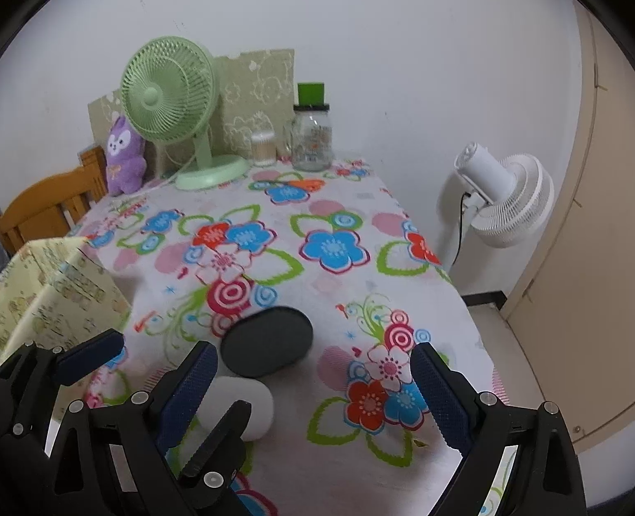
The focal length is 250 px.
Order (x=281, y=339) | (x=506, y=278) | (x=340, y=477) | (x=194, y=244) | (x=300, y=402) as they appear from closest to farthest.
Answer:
(x=340, y=477) → (x=300, y=402) → (x=281, y=339) → (x=194, y=244) → (x=506, y=278)

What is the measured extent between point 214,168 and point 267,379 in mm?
459

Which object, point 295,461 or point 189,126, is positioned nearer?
point 295,461

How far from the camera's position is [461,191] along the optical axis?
0.700 metres

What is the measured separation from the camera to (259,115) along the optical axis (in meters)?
0.534

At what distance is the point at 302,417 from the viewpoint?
0.487 ft

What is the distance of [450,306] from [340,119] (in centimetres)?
51.9

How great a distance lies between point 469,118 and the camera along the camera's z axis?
0.547 metres

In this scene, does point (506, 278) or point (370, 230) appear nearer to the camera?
point (370, 230)

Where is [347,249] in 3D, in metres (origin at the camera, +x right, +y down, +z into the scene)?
(0.035, -0.009, 0.294)

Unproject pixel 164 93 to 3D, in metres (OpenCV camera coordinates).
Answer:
(-0.245, -0.274, 0.292)

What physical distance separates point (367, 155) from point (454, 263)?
569mm

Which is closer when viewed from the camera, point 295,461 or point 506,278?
point 295,461

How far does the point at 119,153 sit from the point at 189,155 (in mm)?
191

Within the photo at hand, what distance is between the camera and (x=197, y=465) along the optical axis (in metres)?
0.057

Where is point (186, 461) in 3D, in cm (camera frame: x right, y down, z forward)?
(-8.9, 13.6, 11.3)

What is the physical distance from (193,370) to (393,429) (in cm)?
13.7

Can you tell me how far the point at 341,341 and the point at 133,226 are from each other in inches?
15.64

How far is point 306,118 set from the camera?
43.2 centimetres

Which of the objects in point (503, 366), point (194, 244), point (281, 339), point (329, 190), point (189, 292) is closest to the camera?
point (281, 339)

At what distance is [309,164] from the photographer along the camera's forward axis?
0.485 m

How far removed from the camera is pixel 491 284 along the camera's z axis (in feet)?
3.350

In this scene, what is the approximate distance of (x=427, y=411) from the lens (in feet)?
0.481
